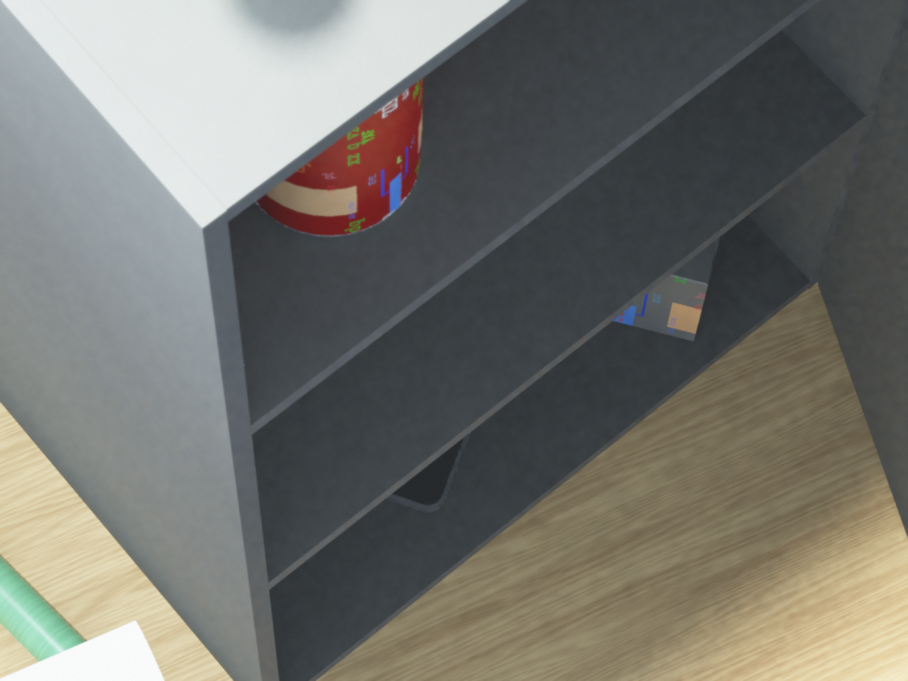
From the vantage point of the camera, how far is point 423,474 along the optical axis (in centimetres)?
160.8

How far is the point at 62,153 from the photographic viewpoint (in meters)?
1.104

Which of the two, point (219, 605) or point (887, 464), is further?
point (887, 464)

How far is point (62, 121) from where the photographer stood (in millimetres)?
1069

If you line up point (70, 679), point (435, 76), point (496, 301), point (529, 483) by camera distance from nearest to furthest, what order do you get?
point (70, 679)
point (435, 76)
point (496, 301)
point (529, 483)

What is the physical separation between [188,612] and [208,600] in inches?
3.27

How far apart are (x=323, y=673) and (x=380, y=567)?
63 millimetres

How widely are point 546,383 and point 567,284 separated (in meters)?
0.206

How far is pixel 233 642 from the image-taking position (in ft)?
4.926

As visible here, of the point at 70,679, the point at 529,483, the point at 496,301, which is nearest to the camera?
the point at 70,679

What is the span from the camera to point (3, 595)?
1.571 meters

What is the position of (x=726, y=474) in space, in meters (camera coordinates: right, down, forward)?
(0.147, 0.072, 1.632)

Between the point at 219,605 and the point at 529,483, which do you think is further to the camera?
the point at 529,483

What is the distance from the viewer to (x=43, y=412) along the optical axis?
1535mm

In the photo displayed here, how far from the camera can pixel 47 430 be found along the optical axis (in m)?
1.562

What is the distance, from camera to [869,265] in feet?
5.112

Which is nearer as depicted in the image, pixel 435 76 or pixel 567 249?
pixel 435 76

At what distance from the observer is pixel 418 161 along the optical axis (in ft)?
3.991

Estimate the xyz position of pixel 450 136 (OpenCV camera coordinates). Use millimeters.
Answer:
(-1, -83, 1240)

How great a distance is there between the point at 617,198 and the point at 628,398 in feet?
0.678

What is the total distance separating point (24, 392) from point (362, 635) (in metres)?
0.217

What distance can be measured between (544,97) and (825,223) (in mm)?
388

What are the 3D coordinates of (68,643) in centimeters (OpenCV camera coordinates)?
(-19.9, 15.6, 156.2)
